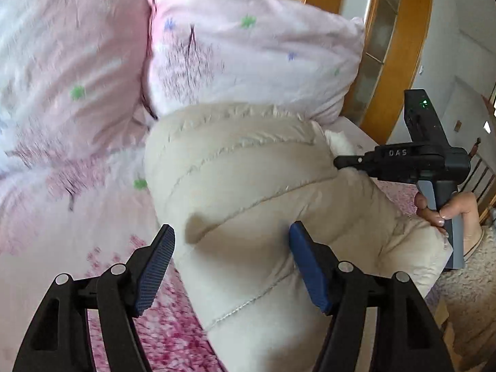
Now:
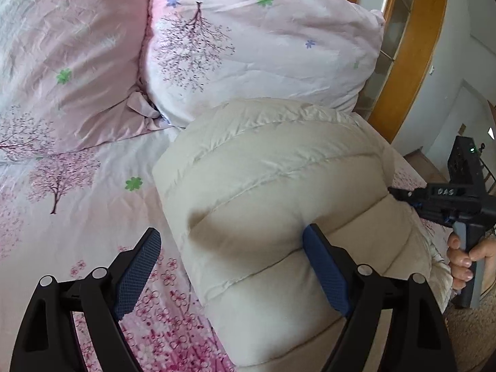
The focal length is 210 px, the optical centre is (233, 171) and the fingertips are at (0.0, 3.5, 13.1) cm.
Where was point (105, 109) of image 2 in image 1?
[114, 121]
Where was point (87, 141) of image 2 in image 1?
[98, 149]
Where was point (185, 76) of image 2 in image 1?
[182, 91]
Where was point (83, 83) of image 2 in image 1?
[95, 99]
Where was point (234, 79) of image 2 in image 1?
[225, 92]
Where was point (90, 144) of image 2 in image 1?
[101, 151]
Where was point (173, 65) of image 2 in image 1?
[172, 82]
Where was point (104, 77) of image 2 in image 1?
[113, 93]
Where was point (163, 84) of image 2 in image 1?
[164, 98]
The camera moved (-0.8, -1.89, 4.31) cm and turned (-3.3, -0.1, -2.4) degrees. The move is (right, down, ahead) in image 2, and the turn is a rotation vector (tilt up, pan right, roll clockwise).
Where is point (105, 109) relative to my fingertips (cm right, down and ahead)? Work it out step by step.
Same point in image 1: (114, 121)
Lens distortion: too large to triangulate
Depth ≈ 25.3 cm
Right of the camera ≈ -18.4 cm
Down from the camera ≈ -9.0 cm
From the fingertips = (right, down, depth) − fingertips = (-18.4, -9.0, 25.3) − (0.0, 3.5, 13.1) = (-18.4, -12.5, 12.2) cm
Would closing now pinch that exact spot? no
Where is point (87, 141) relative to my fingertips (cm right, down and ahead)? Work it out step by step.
Same point in image 1: (98, 149)
Lens distortion: too large to triangulate
Depth ≈ 25.1 cm
Right of the camera ≈ -21.4 cm
Down from the camera ≈ -4.4 cm
From the fingertips = (right, down, depth) − fingertips = (-21.4, -4.4, 25.1) − (0.0, 3.5, 13.1) = (-21.4, -7.9, 12.0) cm
Would closing now pinch that exact spot? no
